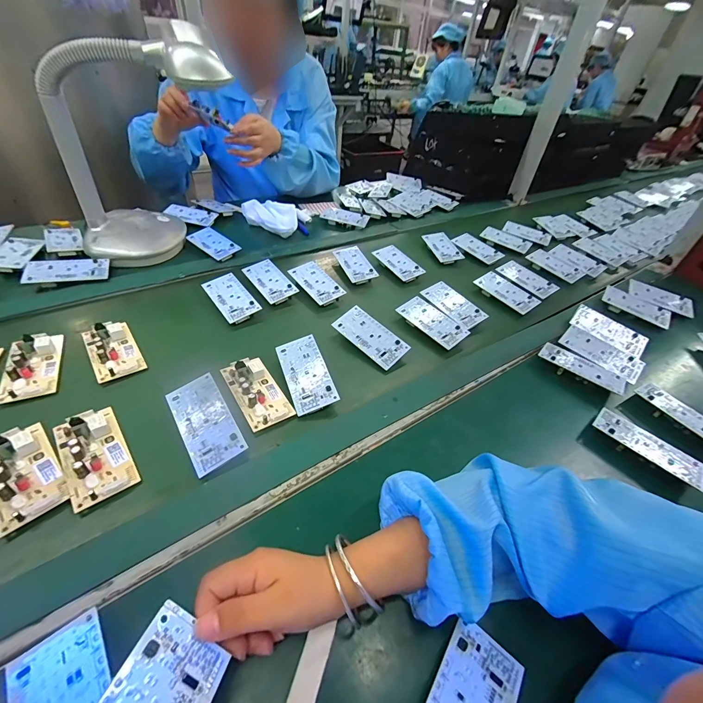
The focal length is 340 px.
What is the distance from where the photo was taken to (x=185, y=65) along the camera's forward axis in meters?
0.457

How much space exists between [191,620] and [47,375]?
372 mm

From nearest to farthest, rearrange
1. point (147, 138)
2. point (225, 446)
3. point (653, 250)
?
1. point (225, 446)
2. point (147, 138)
3. point (653, 250)

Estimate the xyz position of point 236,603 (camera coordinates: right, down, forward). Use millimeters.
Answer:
(-75, 165, 221)

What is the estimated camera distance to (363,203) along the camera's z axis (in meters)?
0.892

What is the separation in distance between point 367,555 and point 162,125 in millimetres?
850

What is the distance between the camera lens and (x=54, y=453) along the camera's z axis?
0.351m

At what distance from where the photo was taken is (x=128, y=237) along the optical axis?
0.617m

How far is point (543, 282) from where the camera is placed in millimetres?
665

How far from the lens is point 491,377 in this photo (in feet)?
1.622

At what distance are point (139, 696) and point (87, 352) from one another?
40.4 cm

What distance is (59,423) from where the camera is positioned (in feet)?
1.243

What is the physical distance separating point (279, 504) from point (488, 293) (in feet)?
1.706

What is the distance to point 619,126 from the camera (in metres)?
1.105

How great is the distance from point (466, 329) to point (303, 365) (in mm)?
268

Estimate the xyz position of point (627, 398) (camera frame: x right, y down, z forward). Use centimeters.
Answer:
(38.2, 6.5, 47.0)

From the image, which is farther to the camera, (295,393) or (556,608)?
(295,393)

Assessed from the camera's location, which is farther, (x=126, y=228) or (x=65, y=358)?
(x=126, y=228)

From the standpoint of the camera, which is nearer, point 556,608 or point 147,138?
point 556,608

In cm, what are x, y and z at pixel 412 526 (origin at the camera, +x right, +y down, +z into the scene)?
(5.2, 14.8, 28.7)

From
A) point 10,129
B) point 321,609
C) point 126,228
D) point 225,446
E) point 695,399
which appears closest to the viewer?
point 321,609

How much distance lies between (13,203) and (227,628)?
2035 millimetres

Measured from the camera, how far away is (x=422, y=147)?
108.5 cm
